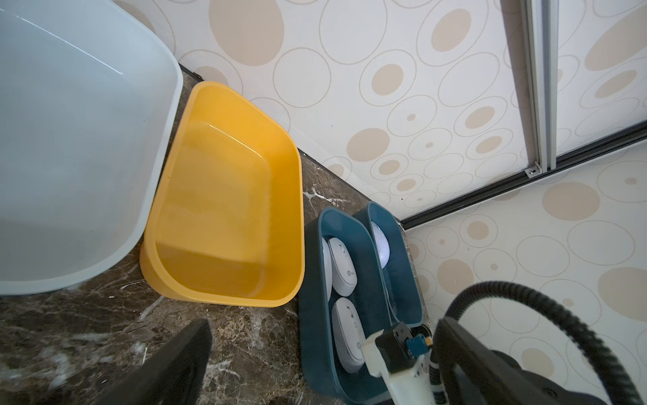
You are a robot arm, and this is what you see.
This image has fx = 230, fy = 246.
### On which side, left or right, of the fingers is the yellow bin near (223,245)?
Left.

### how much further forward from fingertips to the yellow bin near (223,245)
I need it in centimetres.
15.8 cm.

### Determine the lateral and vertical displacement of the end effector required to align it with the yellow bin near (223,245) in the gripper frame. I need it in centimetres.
11.6 cm left, 7.7 cm down.

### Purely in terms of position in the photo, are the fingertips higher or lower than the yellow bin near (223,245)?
Lower.

